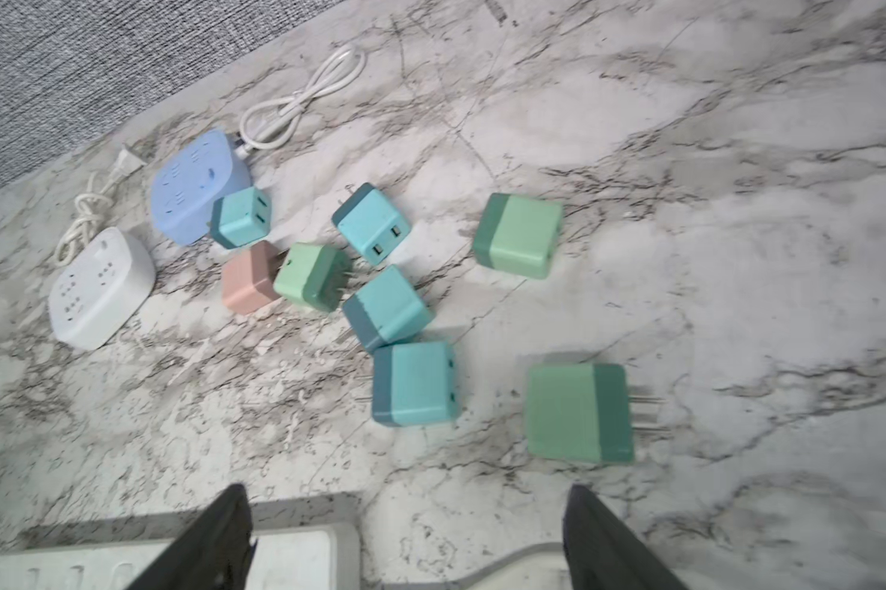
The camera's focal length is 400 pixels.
1. Which side of the power strip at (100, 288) needs a block so the teal plug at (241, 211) can't slide sideways into it, left or right, from the camera's view?
Options: left | right
right
2. To slide the power strip toward the teal plug, which way do I push it, left or right, from the camera's view?
Options: right | left
right
